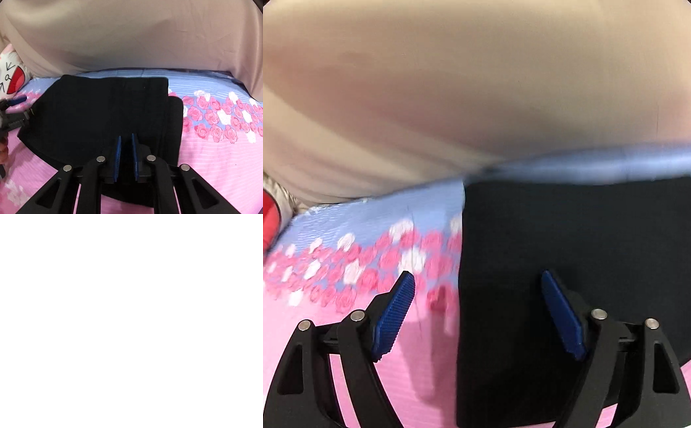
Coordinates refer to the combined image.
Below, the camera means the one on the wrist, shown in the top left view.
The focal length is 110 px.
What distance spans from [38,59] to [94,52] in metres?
0.311

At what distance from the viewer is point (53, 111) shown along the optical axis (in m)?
0.186

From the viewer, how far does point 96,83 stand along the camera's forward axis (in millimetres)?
202

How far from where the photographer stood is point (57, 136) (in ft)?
0.503

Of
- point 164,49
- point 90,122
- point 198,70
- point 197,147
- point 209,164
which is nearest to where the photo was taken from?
point 209,164

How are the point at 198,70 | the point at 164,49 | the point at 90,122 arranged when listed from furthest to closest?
the point at 198,70 → the point at 164,49 → the point at 90,122

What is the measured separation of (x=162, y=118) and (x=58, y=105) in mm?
197

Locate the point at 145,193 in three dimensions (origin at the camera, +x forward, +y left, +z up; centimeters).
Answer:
(9.3, -1.6, -9.4)

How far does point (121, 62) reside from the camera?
0.837ft

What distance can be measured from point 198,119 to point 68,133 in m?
0.213

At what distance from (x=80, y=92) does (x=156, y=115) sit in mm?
148

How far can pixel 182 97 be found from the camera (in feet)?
0.640

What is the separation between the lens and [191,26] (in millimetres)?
131

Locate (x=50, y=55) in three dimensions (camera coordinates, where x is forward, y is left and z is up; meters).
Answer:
(0.256, 0.258, 0.170)

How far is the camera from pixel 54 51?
236 mm

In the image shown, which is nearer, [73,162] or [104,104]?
[73,162]

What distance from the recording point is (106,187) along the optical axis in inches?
3.94

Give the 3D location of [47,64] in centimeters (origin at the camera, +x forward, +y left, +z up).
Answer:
(31.7, 32.8, 17.3)

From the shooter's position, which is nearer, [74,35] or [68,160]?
[68,160]

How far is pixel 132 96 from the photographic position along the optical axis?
17.3 centimetres

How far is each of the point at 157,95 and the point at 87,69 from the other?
0.256 metres

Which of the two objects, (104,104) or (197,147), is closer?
(197,147)

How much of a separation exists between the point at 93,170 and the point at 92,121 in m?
0.108
